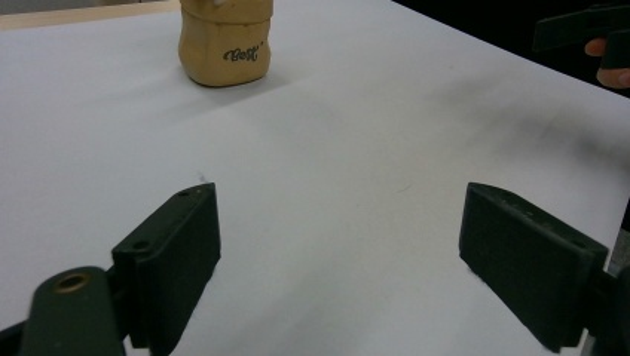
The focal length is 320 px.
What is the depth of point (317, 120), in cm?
28.8
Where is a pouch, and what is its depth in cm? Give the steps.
Location: (225, 45)
Endpoints: (179, 43), (268, 43)
Size in pixels = 268 - 179 = 89 px
True size: about 7.8 cm
Distance = focal length * true size / size in pixels = 320 * 7.8 / 89 = 28.0 cm
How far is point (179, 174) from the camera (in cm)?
21.7
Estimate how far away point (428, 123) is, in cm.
31.7
